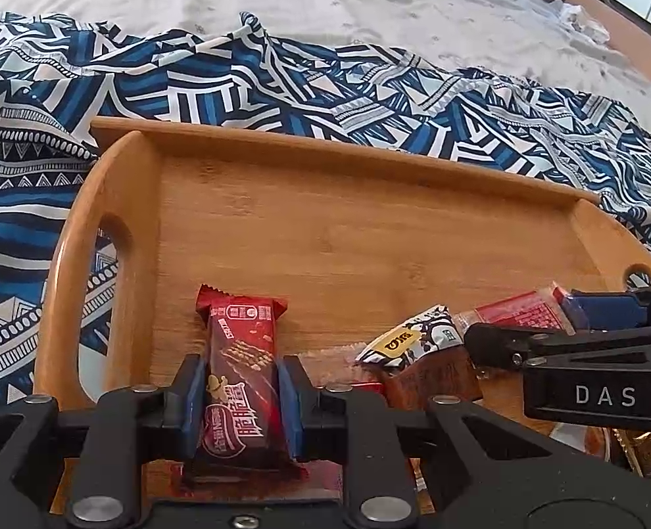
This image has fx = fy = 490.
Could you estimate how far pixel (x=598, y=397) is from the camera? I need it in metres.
0.126
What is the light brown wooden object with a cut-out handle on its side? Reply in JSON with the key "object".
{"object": "wooden tray"}
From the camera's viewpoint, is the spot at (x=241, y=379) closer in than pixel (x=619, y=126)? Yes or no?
Yes
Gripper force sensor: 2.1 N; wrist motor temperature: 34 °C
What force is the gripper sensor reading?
2.1 N
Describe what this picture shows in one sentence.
A black gripper is around a red-wrapped snack on a wooden tray with other packaged items, and the tray sits on a blue, white and black patterned cloth.
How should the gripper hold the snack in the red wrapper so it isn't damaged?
Grip it gently by its sides so the contents don't get crushed.
